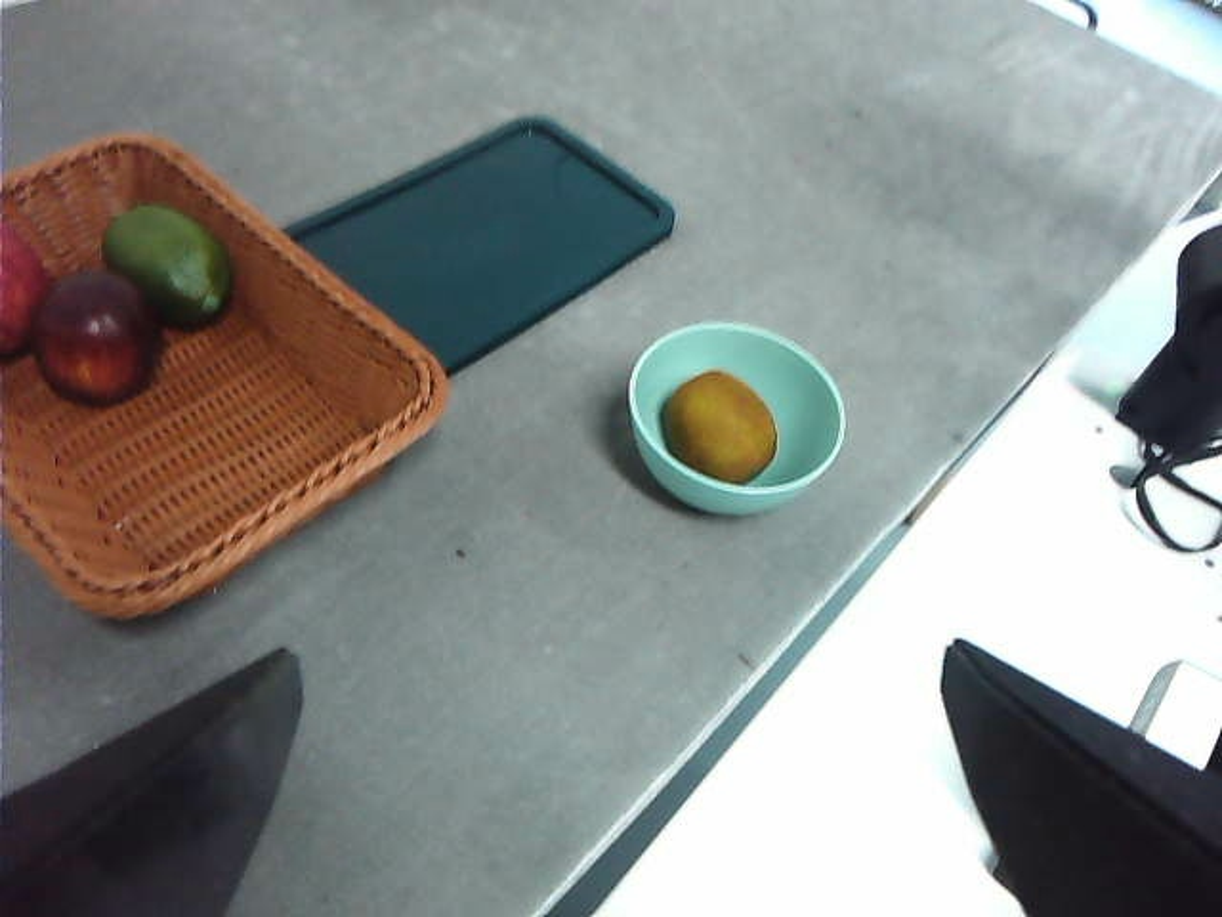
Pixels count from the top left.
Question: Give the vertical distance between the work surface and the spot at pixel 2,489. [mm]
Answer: It's 65 mm up.

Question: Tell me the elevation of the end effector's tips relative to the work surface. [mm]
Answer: The tips are 291 mm up.

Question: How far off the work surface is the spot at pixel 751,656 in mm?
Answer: It's 0 mm up.

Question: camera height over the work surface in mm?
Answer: It's 407 mm up.

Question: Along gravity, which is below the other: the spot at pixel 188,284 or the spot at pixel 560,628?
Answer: The spot at pixel 560,628 is lower.

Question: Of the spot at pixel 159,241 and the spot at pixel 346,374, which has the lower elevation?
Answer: The spot at pixel 346,374 is lower.

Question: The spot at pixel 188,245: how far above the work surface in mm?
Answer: It's 61 mm up.

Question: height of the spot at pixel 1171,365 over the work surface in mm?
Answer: It's 56 mm up.

